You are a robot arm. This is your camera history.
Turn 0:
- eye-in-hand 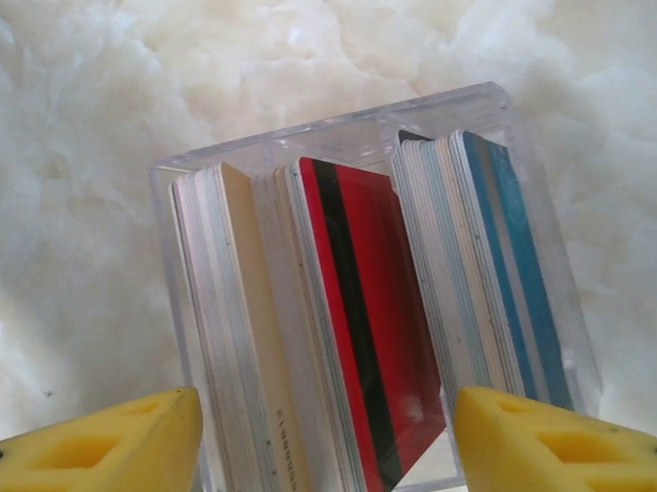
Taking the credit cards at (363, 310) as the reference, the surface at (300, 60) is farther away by 7.1 centimetres.
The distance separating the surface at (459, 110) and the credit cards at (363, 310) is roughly 9.7 centimetres.
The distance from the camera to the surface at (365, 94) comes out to 16.9 centimetres.
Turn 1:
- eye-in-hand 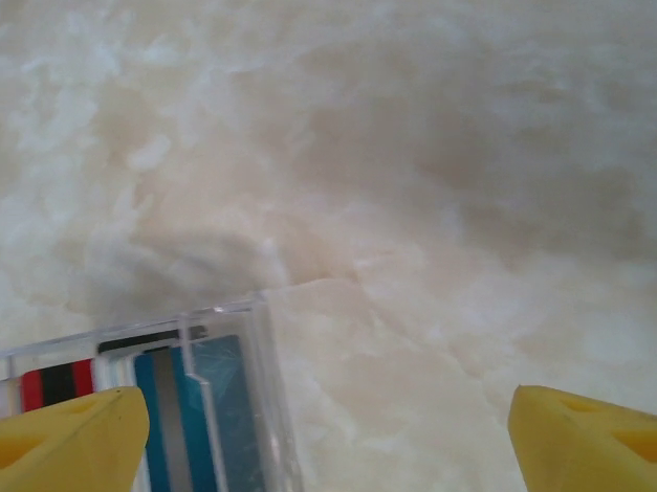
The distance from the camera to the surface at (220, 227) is 20.7 centimetres.
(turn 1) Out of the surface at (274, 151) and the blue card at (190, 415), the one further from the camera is the surface at (274, 151).
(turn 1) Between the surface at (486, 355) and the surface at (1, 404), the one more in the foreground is the surface at (1, 404).
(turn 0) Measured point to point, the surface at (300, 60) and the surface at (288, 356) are 13.2 centimetres apart.
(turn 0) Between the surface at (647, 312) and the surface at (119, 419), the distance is 16.3 centimetres.
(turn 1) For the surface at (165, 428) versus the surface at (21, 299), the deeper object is the surface at (21, 299).
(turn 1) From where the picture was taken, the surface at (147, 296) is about 20.9 centimetres away.
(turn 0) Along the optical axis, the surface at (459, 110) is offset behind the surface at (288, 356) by 6.2 centimetres.
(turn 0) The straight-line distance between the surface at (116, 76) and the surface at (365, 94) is 12.3 centimetres.
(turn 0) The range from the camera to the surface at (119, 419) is 7.3 centimetres.
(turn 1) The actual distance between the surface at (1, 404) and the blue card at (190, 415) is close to 6.4 centimetres.
